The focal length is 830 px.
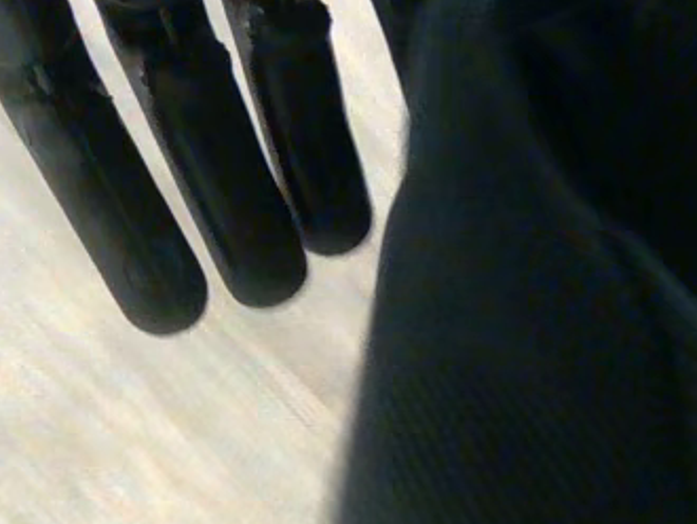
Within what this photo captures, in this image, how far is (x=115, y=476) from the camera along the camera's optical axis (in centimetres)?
61.8

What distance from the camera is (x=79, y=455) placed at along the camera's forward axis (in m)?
0.61

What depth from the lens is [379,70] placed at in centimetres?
74.1

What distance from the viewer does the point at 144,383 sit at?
63.6 centimetres

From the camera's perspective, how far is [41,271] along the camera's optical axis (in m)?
0.63

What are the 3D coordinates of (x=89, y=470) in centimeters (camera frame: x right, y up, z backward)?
(-19.1, -15.5, -61.3)

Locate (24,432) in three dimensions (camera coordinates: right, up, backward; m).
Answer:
(-0.234, -0.124, -0.604)

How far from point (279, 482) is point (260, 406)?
0.06m

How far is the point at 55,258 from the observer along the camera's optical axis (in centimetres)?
63.1

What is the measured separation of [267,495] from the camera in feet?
2.13

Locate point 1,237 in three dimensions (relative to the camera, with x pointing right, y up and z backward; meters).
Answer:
(-0.252, 0.017, -0.621)

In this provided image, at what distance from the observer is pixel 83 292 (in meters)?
0.63

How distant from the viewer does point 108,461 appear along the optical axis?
0.62 metres
